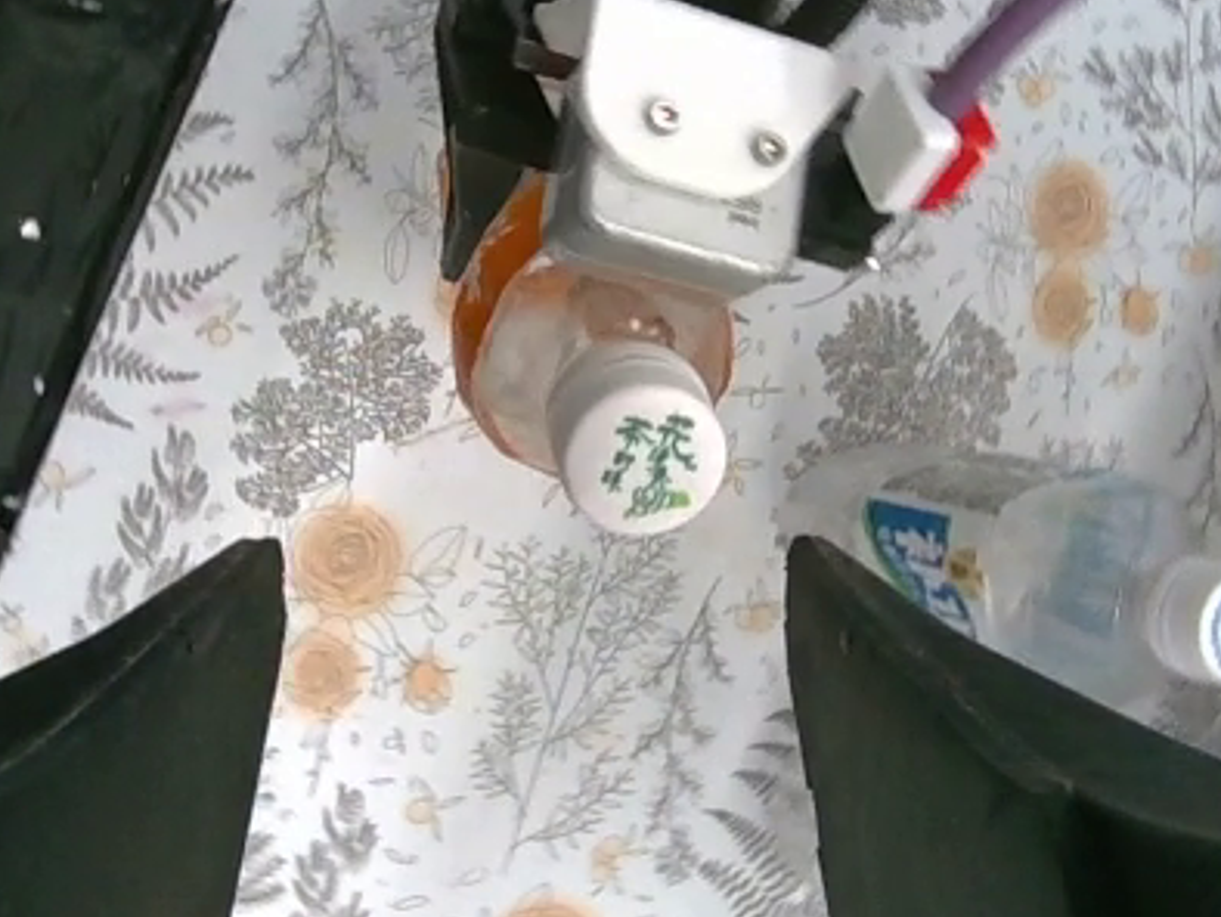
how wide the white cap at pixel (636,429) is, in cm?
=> 2.8 centimetres wide.
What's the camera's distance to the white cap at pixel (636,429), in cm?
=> About 20.9 centimetres from the camera.
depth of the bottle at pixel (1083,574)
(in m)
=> Around 0.331 metres.
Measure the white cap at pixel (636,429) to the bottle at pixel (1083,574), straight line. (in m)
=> Looks like 0.184 metres.
